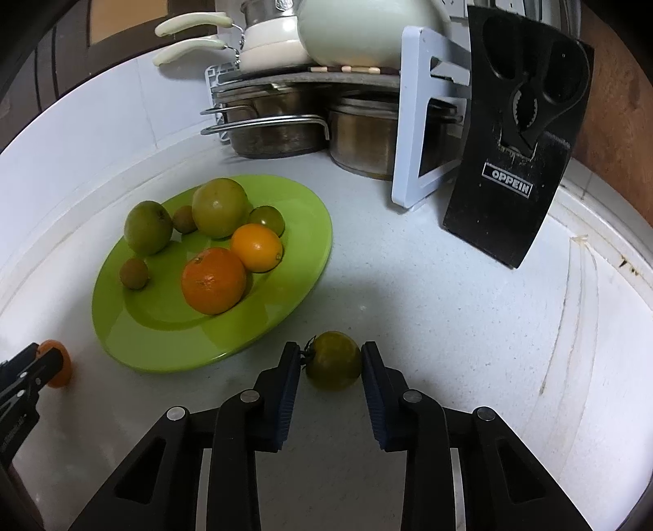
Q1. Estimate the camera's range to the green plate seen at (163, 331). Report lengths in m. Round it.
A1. 0.14 m.

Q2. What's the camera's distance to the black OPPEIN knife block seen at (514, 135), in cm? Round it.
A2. 12 cm.

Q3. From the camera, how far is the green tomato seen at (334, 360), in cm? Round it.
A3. 11 cm.

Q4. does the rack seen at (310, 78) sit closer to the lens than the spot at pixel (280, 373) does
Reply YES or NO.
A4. NO.

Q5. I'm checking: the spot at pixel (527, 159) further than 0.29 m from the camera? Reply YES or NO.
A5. NO.

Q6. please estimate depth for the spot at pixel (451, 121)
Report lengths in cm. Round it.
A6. 20 cm.

